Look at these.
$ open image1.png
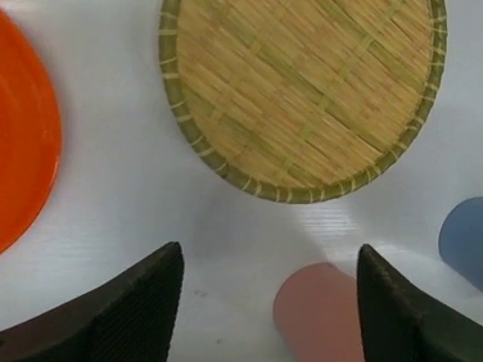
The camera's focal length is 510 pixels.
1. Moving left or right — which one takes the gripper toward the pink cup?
right
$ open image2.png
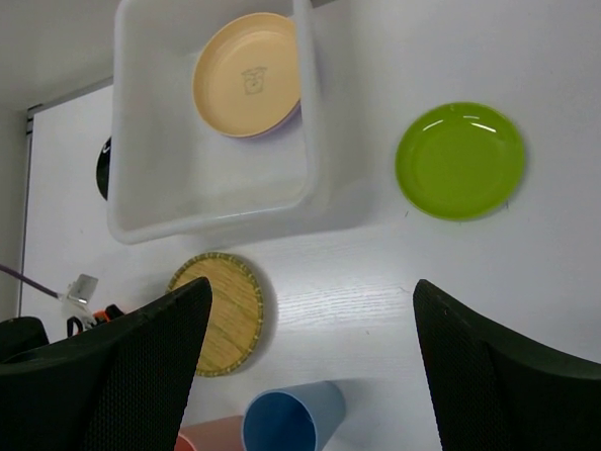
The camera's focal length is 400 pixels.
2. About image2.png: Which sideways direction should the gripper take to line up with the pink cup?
left
